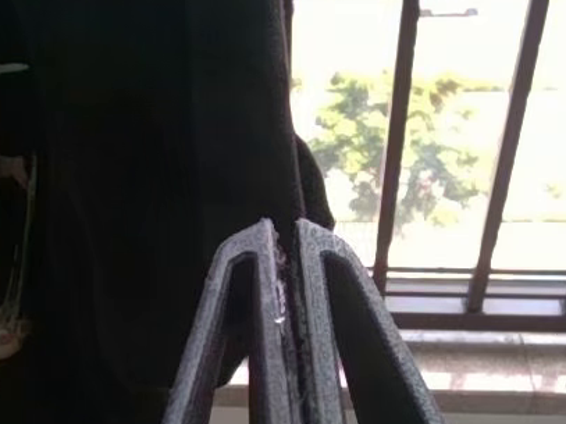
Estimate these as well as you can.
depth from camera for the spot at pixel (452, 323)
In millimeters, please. 1178
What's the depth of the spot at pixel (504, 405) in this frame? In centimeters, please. 115.6
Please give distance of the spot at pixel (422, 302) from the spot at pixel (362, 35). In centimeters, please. 37.2
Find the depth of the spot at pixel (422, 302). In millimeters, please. 1178
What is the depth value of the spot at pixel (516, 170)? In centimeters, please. 109.7
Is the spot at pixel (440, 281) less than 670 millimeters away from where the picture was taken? nope
